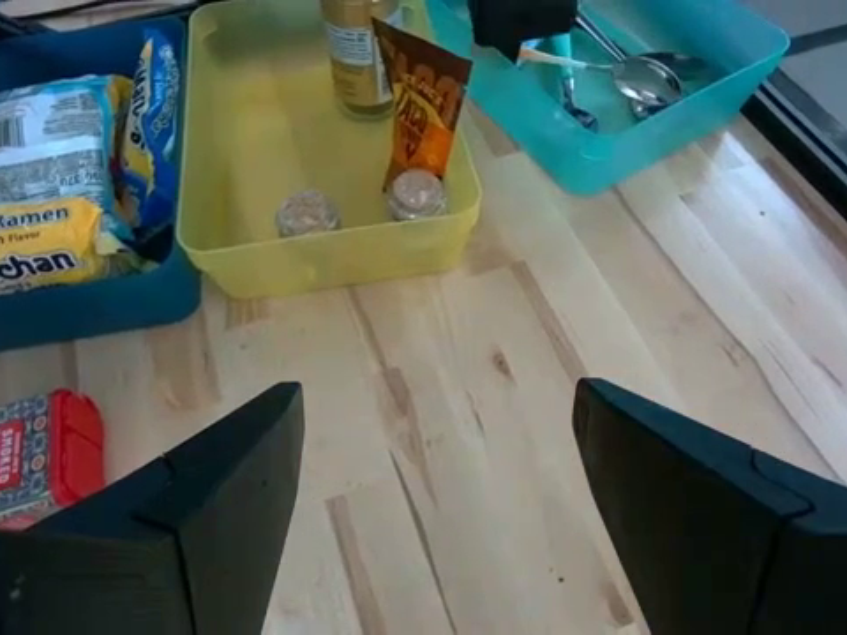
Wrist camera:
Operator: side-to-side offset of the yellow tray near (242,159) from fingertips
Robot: For the yellow tray: 0.137 m left.
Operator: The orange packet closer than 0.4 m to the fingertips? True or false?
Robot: true
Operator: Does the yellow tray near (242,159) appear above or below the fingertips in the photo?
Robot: The yellow tray near (242,159) appears above the fingertips in the photo.
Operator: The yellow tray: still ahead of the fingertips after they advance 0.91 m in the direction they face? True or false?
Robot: false
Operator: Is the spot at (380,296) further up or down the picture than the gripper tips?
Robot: In the picture, the spot at (380,296) appears further up.
